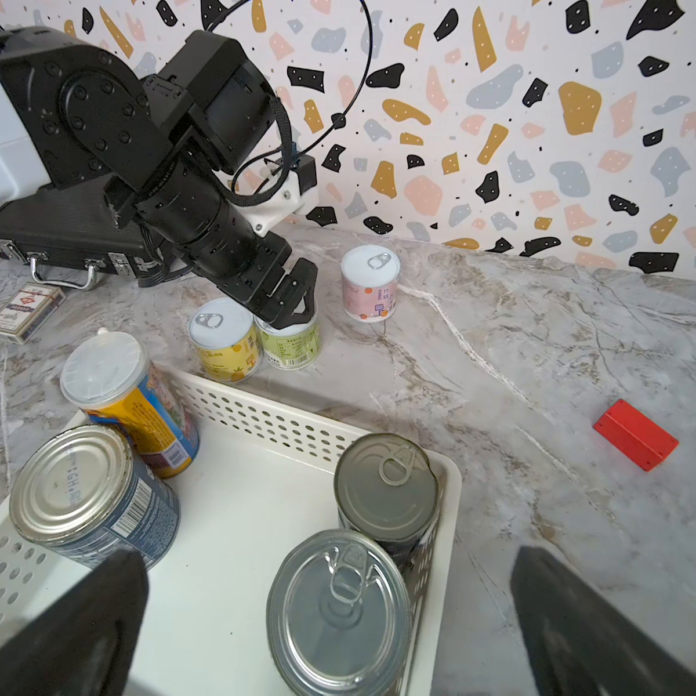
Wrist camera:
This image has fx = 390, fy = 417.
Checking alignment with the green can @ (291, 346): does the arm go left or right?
left
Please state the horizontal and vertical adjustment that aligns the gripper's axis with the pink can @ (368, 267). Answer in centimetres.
4.2 centimetres to the right, 5.1 centimetres down
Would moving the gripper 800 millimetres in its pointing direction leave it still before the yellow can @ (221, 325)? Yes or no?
no
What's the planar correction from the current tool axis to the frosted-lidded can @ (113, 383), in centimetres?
16.9 centimetres to the left, 6.9 centimetres down
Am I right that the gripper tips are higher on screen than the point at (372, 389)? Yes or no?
no
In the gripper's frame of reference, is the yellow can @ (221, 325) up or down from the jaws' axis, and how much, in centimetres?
9.3 centimetres down
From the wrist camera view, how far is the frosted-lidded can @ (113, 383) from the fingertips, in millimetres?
264 millimetres
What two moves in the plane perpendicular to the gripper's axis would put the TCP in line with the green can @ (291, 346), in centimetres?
5.0 centimetres to the left, 11.4 centimetres down
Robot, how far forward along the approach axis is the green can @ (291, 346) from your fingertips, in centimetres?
33.9 centimetres
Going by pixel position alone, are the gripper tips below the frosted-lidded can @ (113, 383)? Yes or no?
yes
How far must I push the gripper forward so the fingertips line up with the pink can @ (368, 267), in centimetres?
42.3 centimetres
